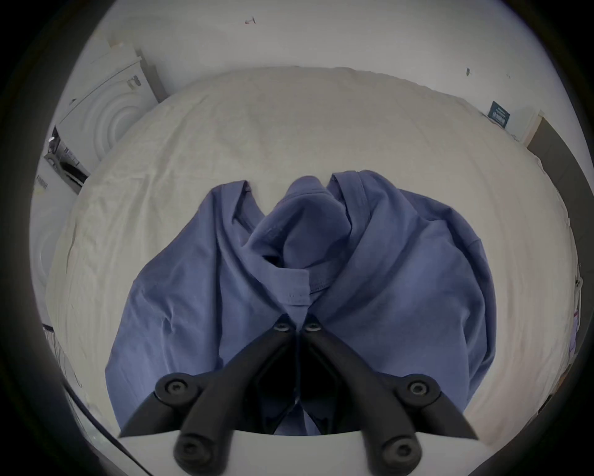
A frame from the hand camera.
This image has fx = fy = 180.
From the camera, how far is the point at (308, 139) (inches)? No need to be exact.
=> It's roughly 7 inches from the lens.
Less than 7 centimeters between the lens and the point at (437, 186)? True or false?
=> False
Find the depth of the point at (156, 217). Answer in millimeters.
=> About 158 millimeters.
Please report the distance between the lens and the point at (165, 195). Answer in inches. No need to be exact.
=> About 7 inches from the camera.
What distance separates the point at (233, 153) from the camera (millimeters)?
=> Somewhere near 186 millimeters.
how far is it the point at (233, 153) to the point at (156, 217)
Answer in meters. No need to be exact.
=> Roughly 0.12 meters in a straight line.
